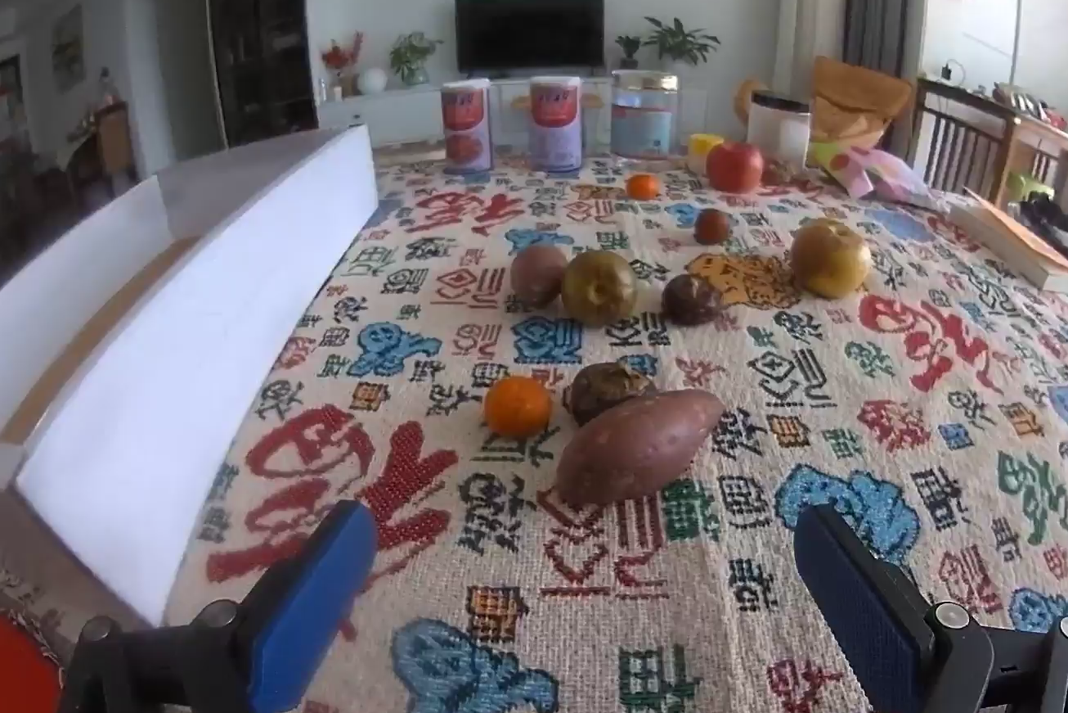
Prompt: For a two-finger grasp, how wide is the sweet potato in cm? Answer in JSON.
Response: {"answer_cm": 4.0}

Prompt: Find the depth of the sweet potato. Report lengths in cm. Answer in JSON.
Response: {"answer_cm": 19.9}

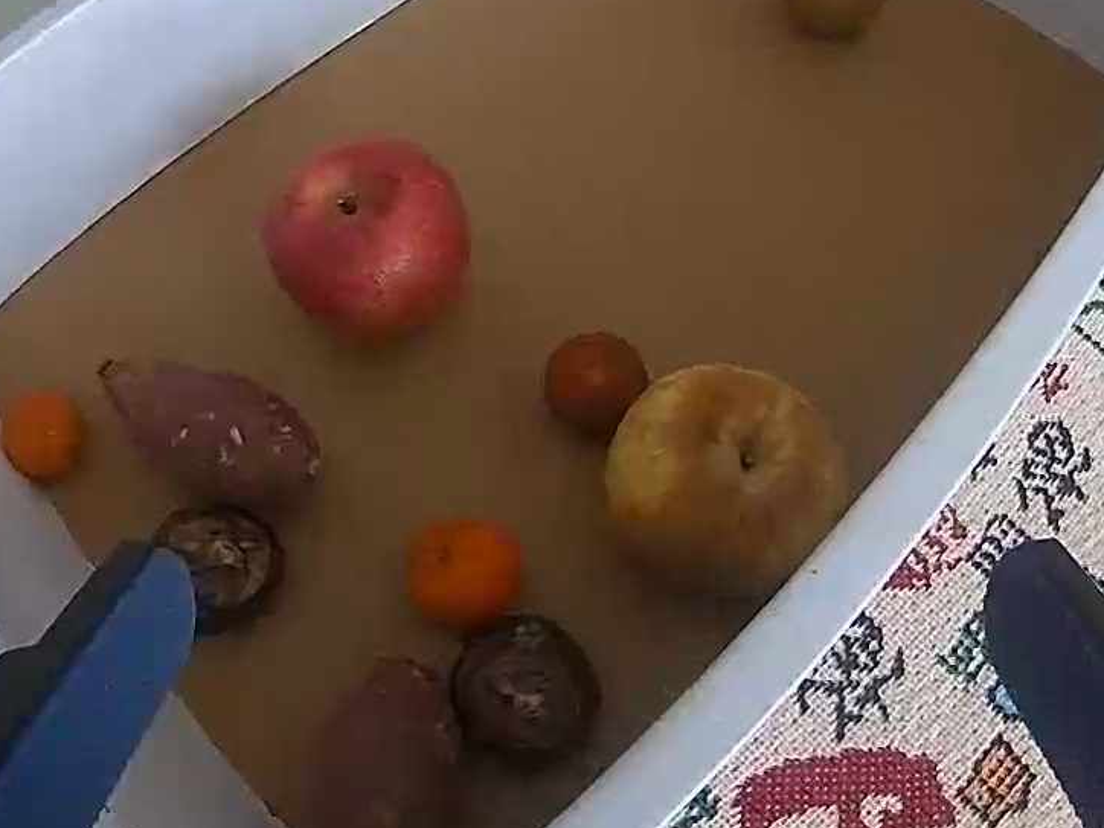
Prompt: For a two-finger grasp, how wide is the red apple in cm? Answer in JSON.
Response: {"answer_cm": 6.2}

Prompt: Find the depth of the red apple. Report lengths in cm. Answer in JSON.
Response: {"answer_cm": 26.2}

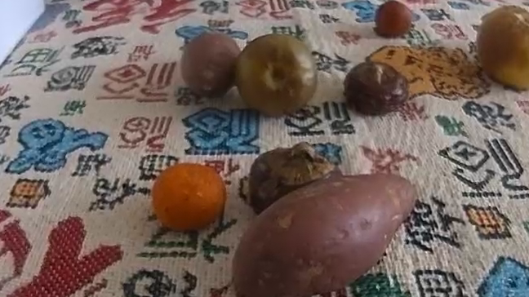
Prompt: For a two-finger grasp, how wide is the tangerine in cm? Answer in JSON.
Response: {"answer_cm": 3.3}

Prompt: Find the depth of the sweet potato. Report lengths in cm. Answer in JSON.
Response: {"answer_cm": 17.1}

